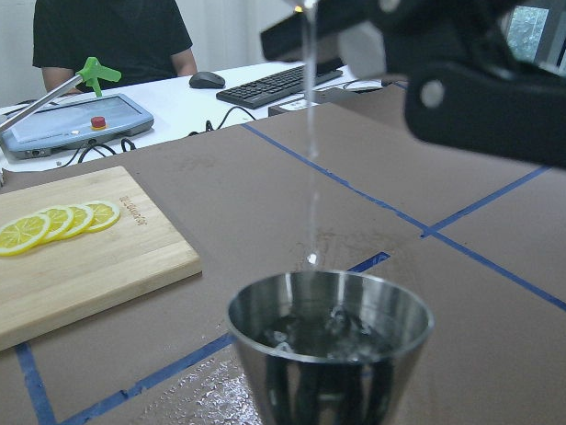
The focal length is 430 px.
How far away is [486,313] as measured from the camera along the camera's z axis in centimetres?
37.0

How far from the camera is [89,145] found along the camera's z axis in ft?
2.941

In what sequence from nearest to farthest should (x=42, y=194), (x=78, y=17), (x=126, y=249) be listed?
(x=126, y=249)
(x=42, y=194)
(x=78, y=17)

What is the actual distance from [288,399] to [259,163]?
0.541 m

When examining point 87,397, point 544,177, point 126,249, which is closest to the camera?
point 87,397

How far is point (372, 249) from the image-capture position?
1.466 feet

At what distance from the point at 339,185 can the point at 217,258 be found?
8.30 inches

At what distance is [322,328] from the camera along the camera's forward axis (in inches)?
4.98

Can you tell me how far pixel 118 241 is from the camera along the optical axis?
0.423 m

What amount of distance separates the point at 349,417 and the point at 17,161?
0.927 meters

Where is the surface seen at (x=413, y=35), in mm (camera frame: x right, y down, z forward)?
(31, -42, 102)

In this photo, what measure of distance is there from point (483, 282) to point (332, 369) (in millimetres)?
369

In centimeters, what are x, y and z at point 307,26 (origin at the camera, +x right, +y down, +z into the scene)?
(0.8, -6.0, 13.7)

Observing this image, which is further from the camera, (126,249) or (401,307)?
(126,249)

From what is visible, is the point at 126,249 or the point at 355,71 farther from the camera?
the point at 126,249

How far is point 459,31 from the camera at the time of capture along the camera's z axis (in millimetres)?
96

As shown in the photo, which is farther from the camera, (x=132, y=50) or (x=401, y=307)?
(x=132, y=50)

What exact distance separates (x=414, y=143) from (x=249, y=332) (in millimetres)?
631

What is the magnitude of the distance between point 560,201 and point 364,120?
34.5 cm

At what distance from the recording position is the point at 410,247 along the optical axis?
0.449m

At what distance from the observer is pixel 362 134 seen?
71.6 centimetres

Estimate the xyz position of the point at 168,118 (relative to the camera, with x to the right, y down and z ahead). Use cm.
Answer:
(-28.0, -23.1, 104.6)

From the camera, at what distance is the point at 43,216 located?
0.437 meters
